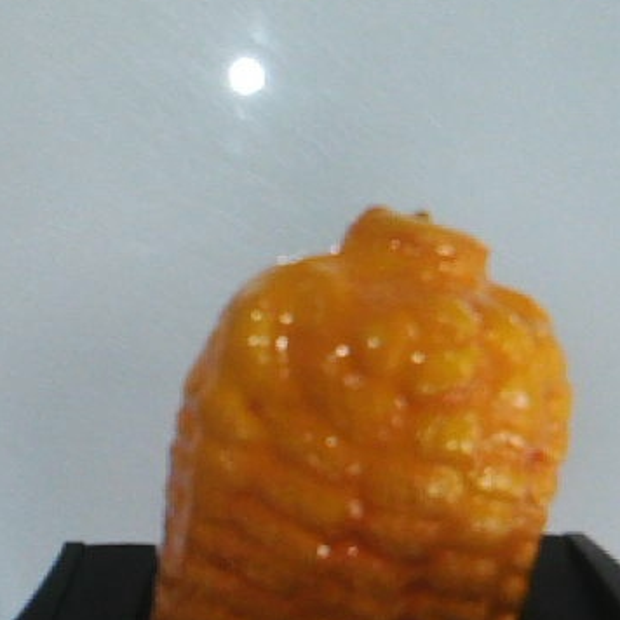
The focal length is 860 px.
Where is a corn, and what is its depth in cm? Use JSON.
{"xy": [370, 444], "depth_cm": 8.6}
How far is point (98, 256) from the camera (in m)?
0.245
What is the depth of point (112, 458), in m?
0.237
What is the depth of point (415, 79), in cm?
24.4
